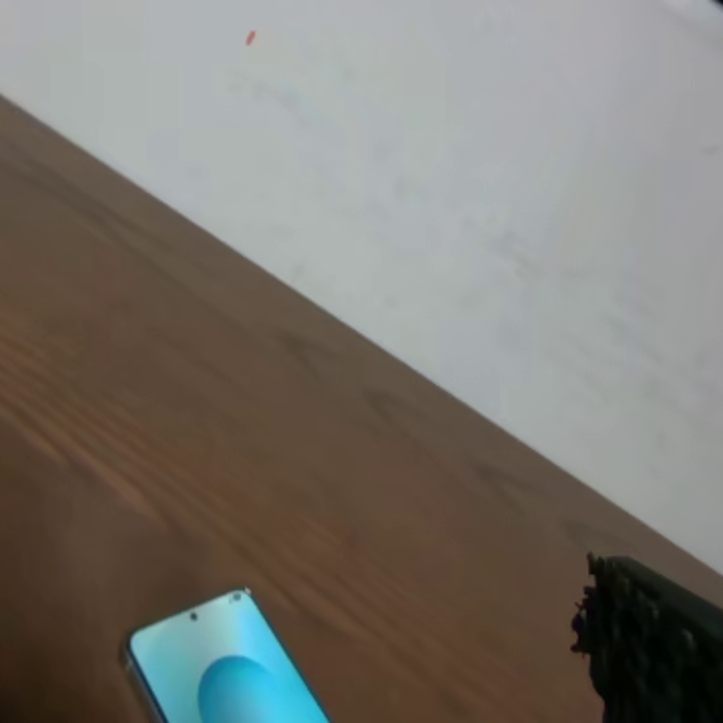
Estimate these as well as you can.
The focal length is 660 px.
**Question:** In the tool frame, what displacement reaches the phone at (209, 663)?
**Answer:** 2.8 cm to the left; 15.2 cm down; 11.1 cm forward.

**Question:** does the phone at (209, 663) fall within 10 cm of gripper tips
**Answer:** Nope.

